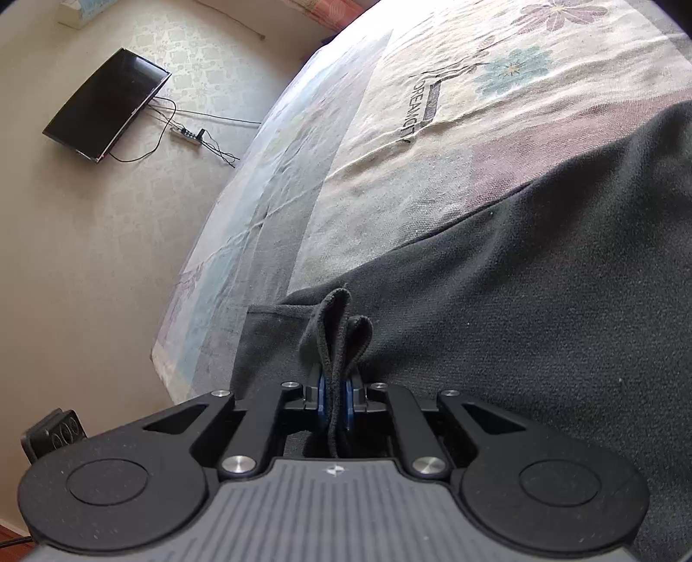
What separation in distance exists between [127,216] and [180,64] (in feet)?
3.688

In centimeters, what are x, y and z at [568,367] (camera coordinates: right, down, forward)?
(7.6, 2.3, 8.3)

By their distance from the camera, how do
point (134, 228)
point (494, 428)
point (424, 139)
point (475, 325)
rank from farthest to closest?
point (134, 228) → point (424, 139) → point (475, 325) → point (494, 428)

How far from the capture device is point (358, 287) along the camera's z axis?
0.610 feet

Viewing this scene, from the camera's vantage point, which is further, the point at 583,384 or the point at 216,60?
the point at 216,60

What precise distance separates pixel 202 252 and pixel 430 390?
2.727 feet

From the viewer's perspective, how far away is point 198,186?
1.638 metres

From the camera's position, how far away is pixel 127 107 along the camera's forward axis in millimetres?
1270

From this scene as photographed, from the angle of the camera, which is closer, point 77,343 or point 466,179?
point 466,179

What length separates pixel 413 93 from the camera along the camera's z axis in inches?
10.48

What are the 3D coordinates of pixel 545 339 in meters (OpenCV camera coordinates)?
(0.072, 0.015, 0.093)

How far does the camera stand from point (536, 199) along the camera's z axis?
0.355ft

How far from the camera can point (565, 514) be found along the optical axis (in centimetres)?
3.6

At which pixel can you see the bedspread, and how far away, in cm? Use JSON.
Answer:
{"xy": [433, 151], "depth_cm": 20.5}

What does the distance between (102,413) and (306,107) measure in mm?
1683

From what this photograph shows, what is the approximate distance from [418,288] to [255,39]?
2.692 meters

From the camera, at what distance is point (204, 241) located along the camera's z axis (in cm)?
89.6

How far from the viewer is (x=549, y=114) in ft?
0.436
